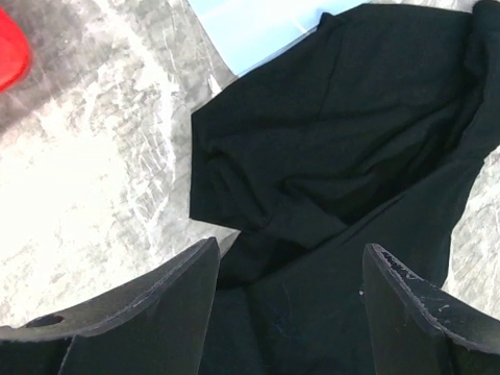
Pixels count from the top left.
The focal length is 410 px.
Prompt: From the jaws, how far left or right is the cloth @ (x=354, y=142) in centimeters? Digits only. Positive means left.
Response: -4.8

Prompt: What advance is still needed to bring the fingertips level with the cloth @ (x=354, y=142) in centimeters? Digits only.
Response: 20.1

